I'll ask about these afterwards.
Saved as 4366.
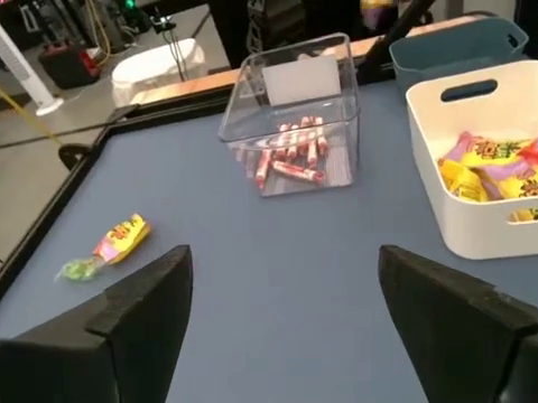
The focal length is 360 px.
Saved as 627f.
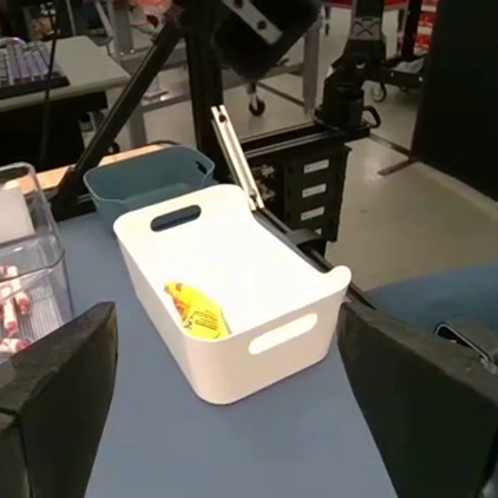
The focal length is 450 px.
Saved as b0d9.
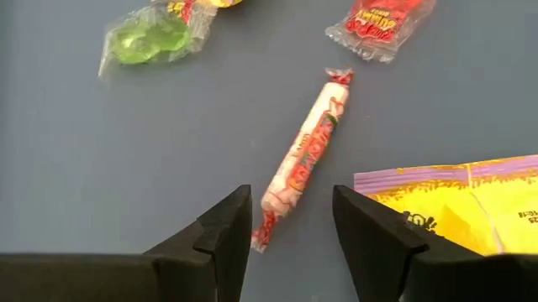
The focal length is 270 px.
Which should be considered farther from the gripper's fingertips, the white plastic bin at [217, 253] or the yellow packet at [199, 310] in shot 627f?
The white plastic bin.
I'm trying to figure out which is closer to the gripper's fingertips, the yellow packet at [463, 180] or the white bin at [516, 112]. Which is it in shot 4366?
The yellow packet.
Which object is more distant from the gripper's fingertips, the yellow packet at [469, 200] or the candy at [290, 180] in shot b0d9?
The yellow packet.
